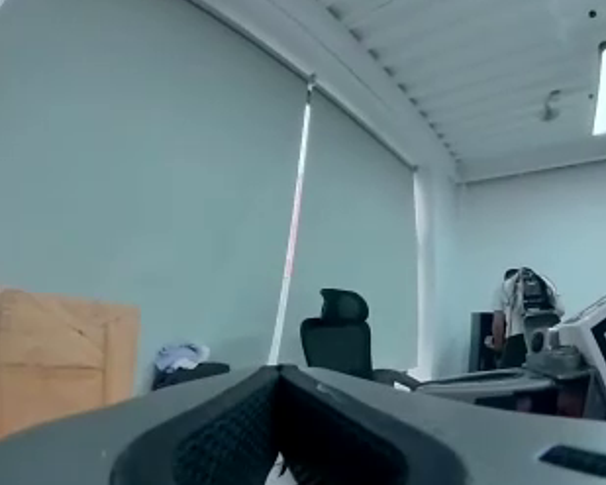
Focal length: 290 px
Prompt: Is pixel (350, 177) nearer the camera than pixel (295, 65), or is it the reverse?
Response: Pixel (295, 65).

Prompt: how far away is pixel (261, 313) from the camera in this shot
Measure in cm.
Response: 149 centimetres.

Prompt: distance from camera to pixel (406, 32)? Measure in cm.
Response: 175 centimetres.

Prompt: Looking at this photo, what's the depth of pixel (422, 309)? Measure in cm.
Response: 281 centimetres.

